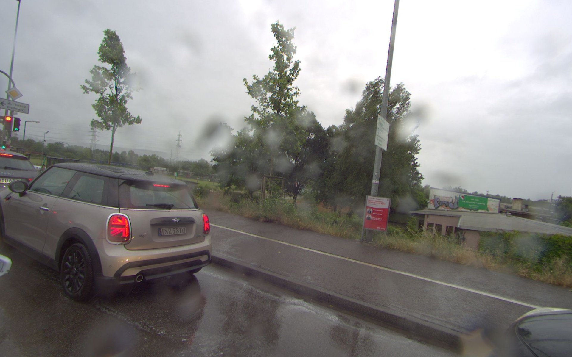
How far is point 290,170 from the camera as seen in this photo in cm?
3963

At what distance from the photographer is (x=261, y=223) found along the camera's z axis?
9119mm

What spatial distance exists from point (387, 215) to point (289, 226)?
2.93 meters

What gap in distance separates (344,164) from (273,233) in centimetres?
2464

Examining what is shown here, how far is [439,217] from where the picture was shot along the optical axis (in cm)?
3462

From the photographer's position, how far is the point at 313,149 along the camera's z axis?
4033cm

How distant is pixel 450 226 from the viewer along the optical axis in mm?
34317

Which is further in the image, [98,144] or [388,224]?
[98,144]

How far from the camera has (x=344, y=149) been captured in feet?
106

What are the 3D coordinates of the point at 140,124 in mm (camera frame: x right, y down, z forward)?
(-8519, -3485, 17099)

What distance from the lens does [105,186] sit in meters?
3.30

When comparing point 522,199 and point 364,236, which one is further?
point 522,199

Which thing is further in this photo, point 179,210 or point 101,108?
point 101,108

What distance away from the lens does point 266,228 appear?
850 centimetres

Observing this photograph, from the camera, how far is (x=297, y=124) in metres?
10.7

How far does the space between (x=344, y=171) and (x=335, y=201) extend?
3965 mm

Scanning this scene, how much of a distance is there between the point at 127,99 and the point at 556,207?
96.3m

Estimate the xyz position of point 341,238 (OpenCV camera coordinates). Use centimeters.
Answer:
(153, 141, 831)

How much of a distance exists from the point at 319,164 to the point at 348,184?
257 inches

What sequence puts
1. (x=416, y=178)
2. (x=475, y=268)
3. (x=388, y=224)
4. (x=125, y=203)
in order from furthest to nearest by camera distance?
(x=416, y=178) → (x=388, y=224) → (x=475, y=268) → (x=125, y=203)

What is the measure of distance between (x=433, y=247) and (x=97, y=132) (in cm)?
2266

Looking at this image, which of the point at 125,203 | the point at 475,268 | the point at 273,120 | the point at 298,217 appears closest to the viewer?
the point at 125,203

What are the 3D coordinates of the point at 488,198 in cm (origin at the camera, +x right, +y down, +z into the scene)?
(3244, 183, 4745)
